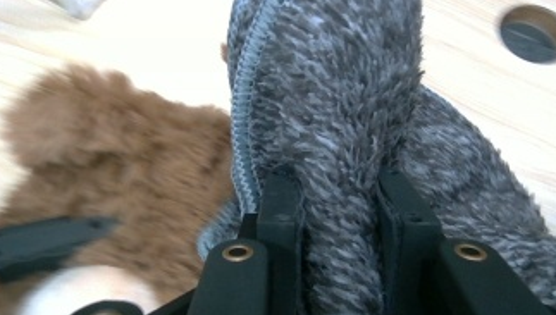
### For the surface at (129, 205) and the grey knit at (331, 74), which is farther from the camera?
the surface at (129, 205)

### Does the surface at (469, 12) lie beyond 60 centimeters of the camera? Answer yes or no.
no

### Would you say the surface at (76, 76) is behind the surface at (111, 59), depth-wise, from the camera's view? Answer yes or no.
no

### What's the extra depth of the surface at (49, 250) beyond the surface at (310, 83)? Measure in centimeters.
2.6 centimeters

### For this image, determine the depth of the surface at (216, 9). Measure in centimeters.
27.1 centimeters

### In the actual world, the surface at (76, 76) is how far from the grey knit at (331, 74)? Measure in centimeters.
9.3 centimeters

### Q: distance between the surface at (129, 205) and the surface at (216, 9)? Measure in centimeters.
19.4 centimeters

